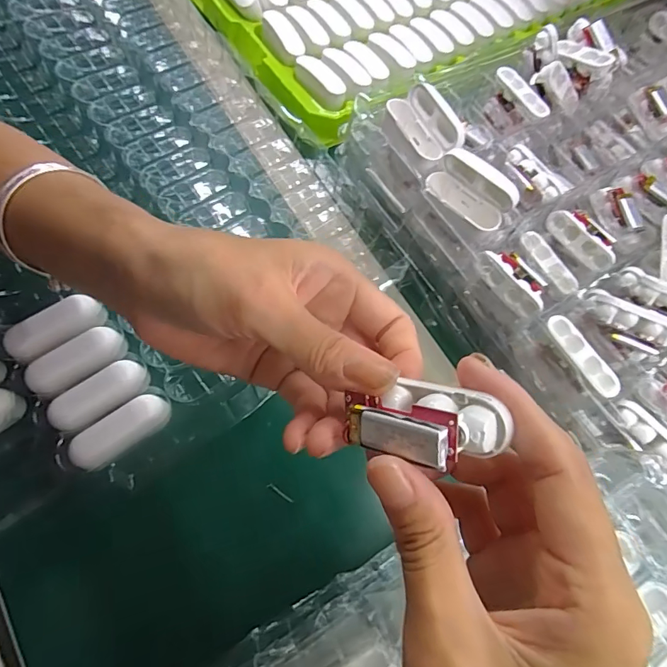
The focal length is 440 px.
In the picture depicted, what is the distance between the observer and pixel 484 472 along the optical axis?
0.554 feet

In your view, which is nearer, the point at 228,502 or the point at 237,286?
the point at 237,286

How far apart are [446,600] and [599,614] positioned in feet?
0.13

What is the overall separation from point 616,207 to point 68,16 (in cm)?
56.8

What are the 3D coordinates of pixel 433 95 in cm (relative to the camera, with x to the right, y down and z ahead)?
(7.9, -18.7, 33.9)

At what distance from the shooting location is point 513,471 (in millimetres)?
166

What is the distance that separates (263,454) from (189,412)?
0.06 meters

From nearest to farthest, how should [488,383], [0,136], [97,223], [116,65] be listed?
1. [488,383]
2. [97,223]
3. [0,136]
4. [116,65]

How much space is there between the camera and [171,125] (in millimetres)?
426

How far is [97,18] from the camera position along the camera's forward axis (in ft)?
1.48

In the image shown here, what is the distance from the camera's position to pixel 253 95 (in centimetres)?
44.8

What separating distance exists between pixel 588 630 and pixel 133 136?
470 millimetres

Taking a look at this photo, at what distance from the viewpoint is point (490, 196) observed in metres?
0.33

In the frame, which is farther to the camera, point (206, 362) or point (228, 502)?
point (228, 502)

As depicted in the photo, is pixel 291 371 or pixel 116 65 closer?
pixel 291 371

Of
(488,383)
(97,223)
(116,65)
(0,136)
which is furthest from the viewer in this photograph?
(116,65)

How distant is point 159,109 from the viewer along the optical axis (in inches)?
16.87

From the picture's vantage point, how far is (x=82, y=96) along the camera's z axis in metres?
0.41

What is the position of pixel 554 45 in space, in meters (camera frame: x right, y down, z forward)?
(0.199, -0.259, 0.385)

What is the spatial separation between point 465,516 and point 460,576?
0.05m

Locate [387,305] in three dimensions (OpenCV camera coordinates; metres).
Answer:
(0.023, -0.012, 0.190)

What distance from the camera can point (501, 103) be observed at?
40.8 cm

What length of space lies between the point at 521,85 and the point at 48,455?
48.9cm
